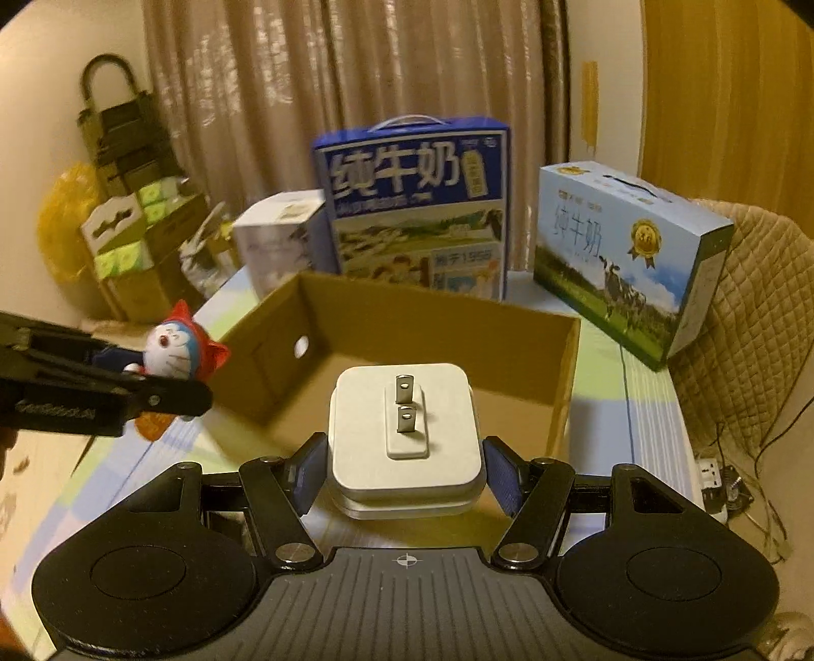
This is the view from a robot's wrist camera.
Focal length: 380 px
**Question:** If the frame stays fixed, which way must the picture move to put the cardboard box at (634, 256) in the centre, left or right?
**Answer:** left

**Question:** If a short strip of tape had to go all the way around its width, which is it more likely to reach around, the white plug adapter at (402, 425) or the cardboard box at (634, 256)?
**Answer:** the white plug adapter

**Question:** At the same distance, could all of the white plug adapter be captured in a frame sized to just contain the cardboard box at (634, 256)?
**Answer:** yes

